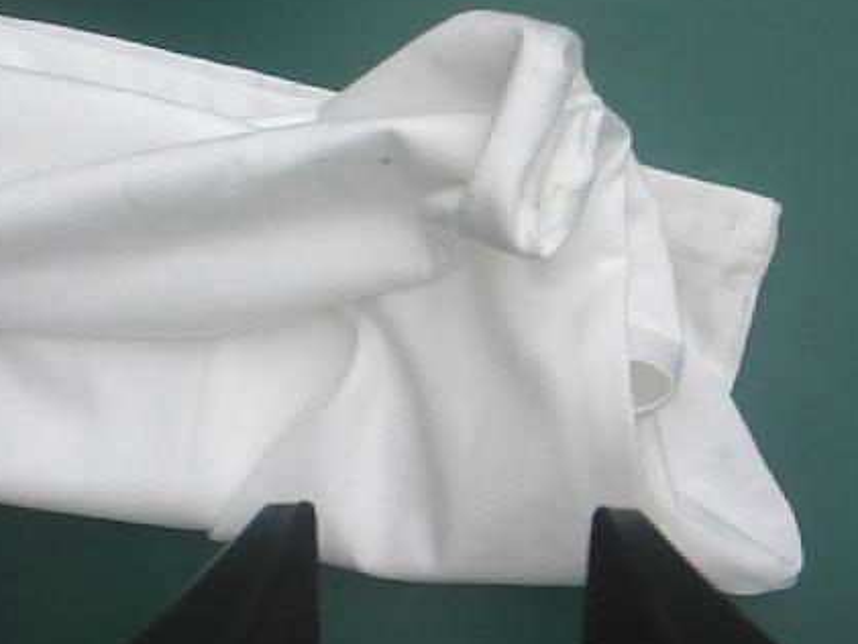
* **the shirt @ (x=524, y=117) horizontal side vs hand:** right
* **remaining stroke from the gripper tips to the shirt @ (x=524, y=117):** 11.7 centimetres
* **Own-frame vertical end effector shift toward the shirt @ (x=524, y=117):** up
